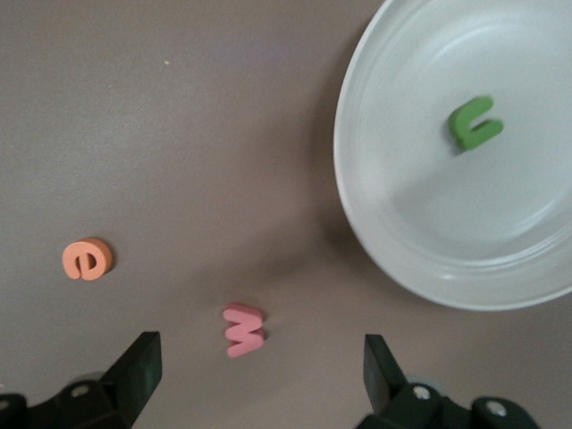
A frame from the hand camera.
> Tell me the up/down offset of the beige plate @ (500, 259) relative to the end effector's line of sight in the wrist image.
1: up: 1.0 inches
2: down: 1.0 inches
1
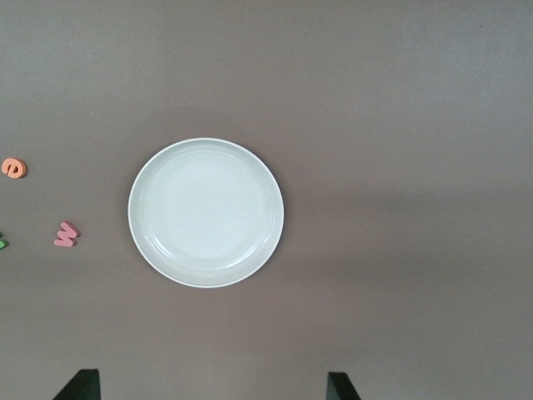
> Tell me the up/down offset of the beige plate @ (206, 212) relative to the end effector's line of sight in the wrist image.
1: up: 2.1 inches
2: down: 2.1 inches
1
